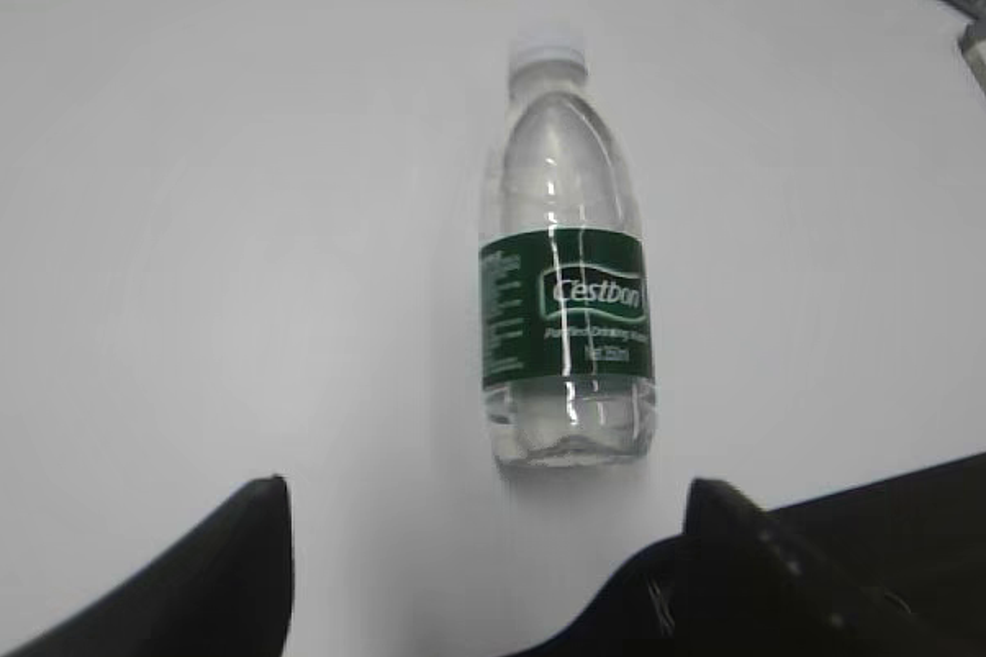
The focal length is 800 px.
sideways offset of the bottle seen at <569, 367> from fingertips = 3.1 cm to the right.
the bottle seen at <569, 367> along-axis offset from fingertips = 14.1 cm.
